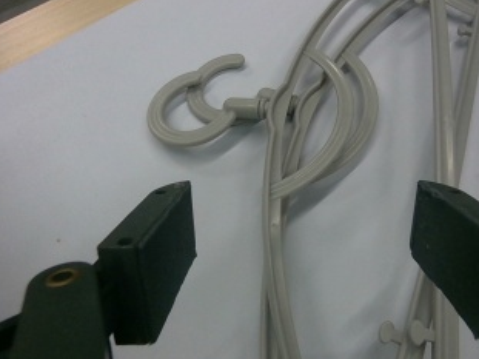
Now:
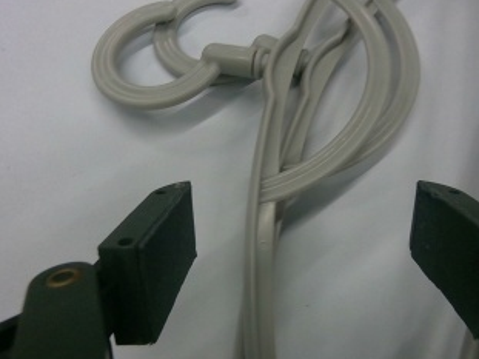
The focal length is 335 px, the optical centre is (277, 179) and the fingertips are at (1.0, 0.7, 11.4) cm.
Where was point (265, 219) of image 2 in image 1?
[275, 211]
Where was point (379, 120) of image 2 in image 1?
[350, 139]
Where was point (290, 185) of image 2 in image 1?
[291, 186]
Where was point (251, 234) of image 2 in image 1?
[266, 225]
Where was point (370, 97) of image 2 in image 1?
[340, 124]
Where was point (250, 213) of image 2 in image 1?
[264, 209]
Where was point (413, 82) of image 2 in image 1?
[373, 111]
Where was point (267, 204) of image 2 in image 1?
[275, 200]
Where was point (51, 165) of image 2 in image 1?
[125, 190]
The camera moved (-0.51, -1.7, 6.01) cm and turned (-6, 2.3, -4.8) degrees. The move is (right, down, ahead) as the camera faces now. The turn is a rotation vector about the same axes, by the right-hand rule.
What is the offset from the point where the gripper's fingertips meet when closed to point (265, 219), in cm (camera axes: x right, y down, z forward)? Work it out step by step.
In image 1: (275, 211)
Lens distortion: small
Without the rotation = (275, 211) rotated by (6, -2.3, 4.8) degrees = (260, 175)
Disparity in y = 175 - 219 = -44 px
Pixels from centre = 175 - 179 = -4 px
Depth = (focal length * move down - pixels from centre * move ahead) / disparity = (335 * (-1.7) - (-4) * 6.01) / (-44) = (-569.5 - (-24.04)) / (-44) = -545.46 / (-44) = 12.4 cm
Right of the camera = (x - centre x) * depth / focal length = (265 - 277) * 12.4 / 335 = -0.4 cm
Down from the camera = (y - centre y) * depth / focal length = (219 - 179) * 12.4 / 335 = 1.5 cm
From the fingertips = (right, down, depth) - fingertips = (-0.4, 1.5, 12.4) - (1.0, 0.7, 11.4) = (-1.4, 0.8, 1.0) cm
Is that point where the fingertips would close? maybe
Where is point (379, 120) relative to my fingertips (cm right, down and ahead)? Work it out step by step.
In image 1: (350, 139)
Lens distortion: small
Without the rotation = (350, 139) rotated by (6, -2.3, 4.8) degrees = (342, 109)
Disparity in x = 342 - 379 = -37 px
Pixels from centre = 342 - 277 = 65 px
Depth = (focal length * move right - pixels from centre * move ahead) / disparity = (335 * (-0.51) - 65 * 6.01) / (-37) = (-170.85 - 390.65) / (-37) = -561.5 / (-37) = 15.2 cm
Right of the camera = (x - centre x) * depth / focal length = (379 - 277) * 15.2 / 335 = 4.6 cm
Down from the camera = (y - centre y) * depth / focal length = (120 - 179) * 15.2 / 335 = -2.7 cm
From the fingertips = (right, down, depth) - fingertips = (4.6, -2.7, 15.2) - (1.0, 0.7, 11.4) = (3.6, -3.4, 3.8) cm
Is that point where the fingertips would close? no
